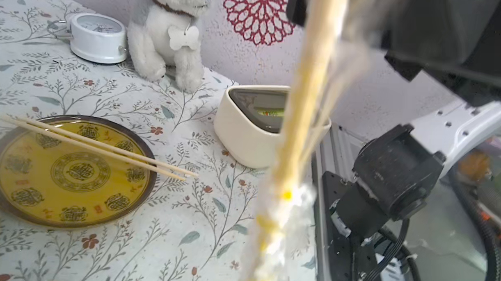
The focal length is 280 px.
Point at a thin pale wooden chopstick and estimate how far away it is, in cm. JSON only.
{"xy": [29, 121], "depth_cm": 31.2}
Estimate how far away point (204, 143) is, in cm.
42.0
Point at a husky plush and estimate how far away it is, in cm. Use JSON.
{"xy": [174, 0], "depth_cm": 42.2}
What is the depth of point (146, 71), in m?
0.473
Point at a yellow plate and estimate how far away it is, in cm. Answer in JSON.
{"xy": [56, 184], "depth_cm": 28.0}
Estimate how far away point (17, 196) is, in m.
0.256
